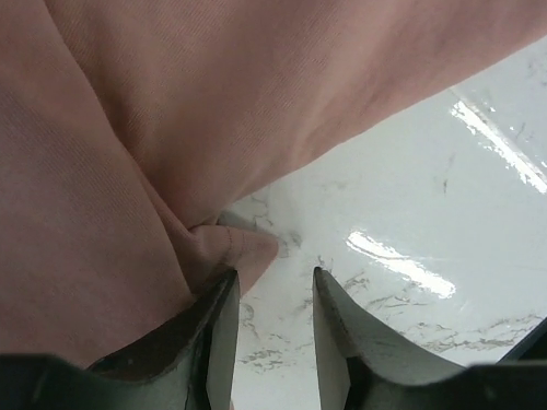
(1) Which is nearer in depth, the spot at x=231, y=361 or the spot at x=91, y=147?
Solution: The spot at x=91, y=147.
(2) If you measured straight from the spot at x=185, y=75 to the spot at x=231, y=361 with a ruler, what would you get in inches?
Solution: 3 inches.
(3) Please verify whether the lens is less than 3 inches from the spot at x=259, y=170.
Solution: Nope.
